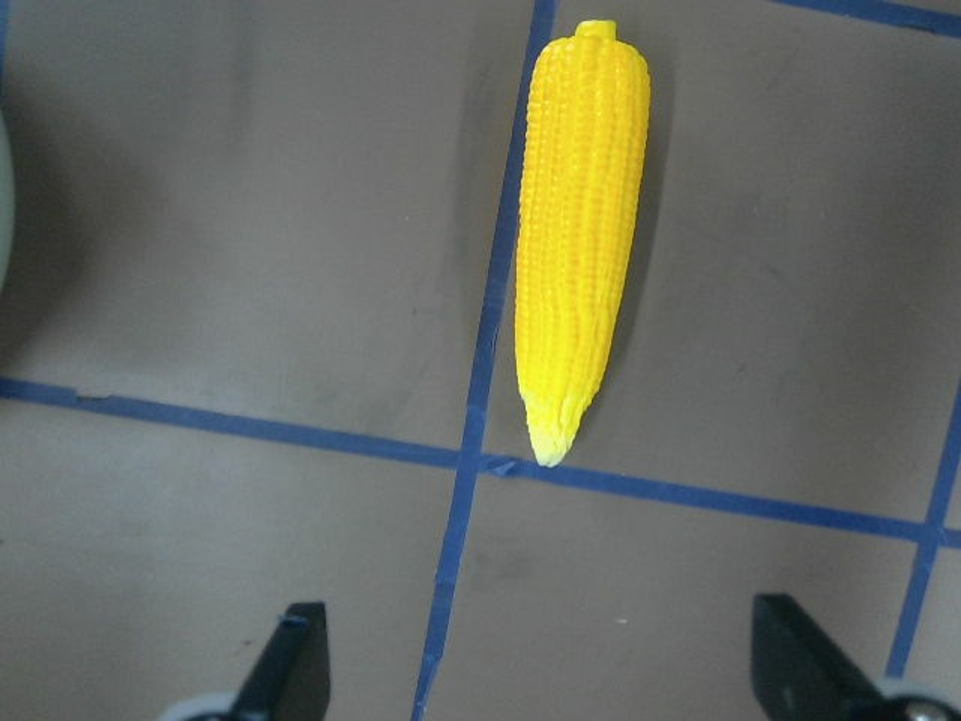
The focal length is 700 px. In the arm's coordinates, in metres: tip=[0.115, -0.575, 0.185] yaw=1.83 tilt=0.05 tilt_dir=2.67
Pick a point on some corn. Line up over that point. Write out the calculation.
Corn: pixel (589, 105)
Going straight down, the gripper lands at: (499, 457)
Error right in the image ≈ 0.037 m
Error up in the image ≈ 0.151 m
Image right, in the arm's axes = (cos(yaw), sin(yaw)) = (cos(1.83), sin(1.83)) = (-0.256, 0.967)
Image up, in the arm's axes = (-sin(yaw), cos(yaw)) = (-0.967, -0.256)
Move = error right · image right + error up · image up = 0.037 · (-0.256, 0.967) + 0.151 · (-0.967, -0.256) = (-0.155, -0.003) m
Goal = tip + move = (0.115, -0.575) + (-0.155, -0.003) = (-0.040, -0.578) m
Length of the move = √((-0.155)² + (-0.003)²) = 0.155 m
Already lined up (within 0.02 m)? 0.155 ≥ 0.02, so no
